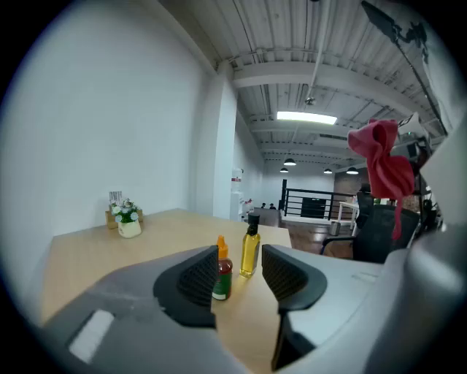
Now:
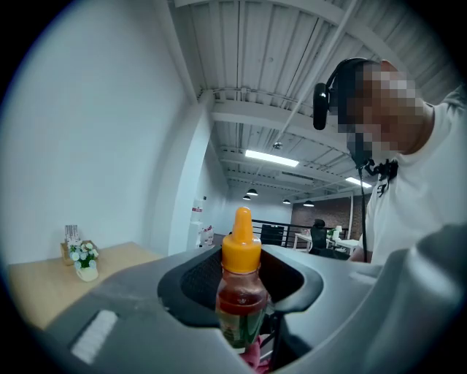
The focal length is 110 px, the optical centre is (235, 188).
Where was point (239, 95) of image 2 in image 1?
[256, 57]
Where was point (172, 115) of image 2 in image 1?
[196, 90]
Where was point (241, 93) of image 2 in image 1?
[257, 55]
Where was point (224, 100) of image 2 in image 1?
[242, 66]
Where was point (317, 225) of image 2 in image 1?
[364, 190]
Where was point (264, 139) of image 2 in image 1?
[294, 100]
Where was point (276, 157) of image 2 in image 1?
[311, 115]
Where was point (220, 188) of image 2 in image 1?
[255, 162]
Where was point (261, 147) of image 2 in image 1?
[293, 107]
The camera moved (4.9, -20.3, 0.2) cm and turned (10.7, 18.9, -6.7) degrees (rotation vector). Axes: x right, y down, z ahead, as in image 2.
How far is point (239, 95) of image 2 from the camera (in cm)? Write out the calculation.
Same point in image 1: (256, 57)
Lens distortion: too large to triangulate
Estimated depth ≈ 146.5 cm
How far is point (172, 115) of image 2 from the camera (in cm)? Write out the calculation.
Same point in image 1: (196, 90)
Lens distortion: too large to triangulate
Estimated depth ≈ 105.0 cm
